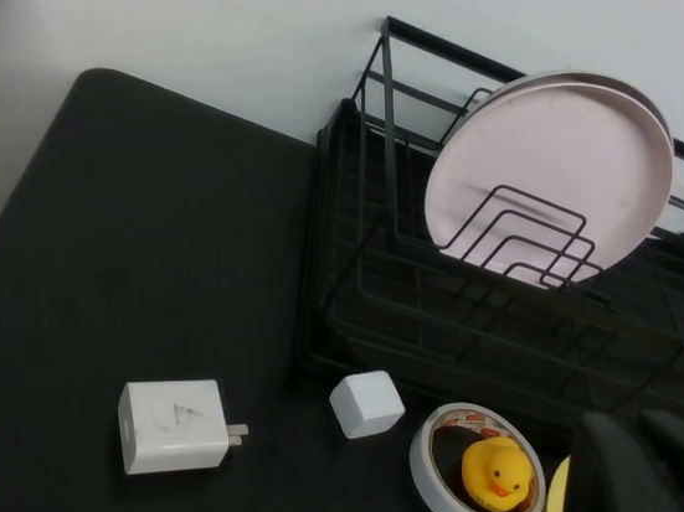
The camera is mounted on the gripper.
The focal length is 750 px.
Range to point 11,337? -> 46.0 centimetres
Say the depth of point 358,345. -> 54.0 centimetres
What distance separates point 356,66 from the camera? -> 72.3 centimetres
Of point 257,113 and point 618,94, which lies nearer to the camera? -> Point 618,94
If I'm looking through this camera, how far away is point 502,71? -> 72.0 centimetres
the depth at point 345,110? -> 74.3 centimetres
